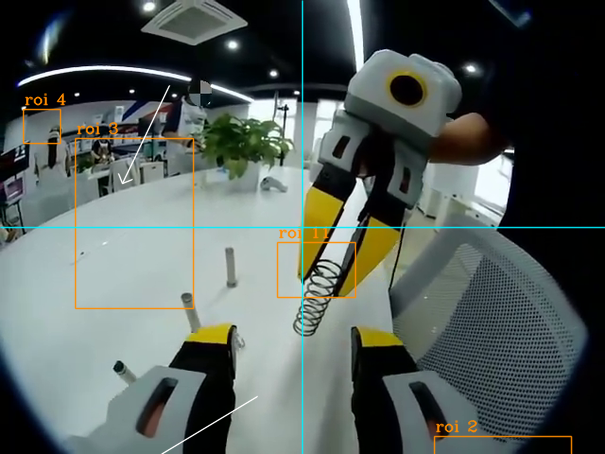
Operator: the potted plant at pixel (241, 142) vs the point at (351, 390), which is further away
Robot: The potted plant at pixel (241, 142)
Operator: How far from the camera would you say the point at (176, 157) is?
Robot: 1.21 m
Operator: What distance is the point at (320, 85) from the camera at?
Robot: 3.56 m
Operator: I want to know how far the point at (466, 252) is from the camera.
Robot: 0.19 m
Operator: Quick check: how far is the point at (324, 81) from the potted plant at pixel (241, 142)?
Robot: 4.17 m
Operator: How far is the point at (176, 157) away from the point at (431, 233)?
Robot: 3.89 m
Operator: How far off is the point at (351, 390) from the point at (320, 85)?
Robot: 4.89 m
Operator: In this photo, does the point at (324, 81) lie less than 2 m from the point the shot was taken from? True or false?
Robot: False
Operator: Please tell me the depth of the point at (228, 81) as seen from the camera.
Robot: 3.53 m
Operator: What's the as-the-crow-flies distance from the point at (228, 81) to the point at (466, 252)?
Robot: 5.32 m
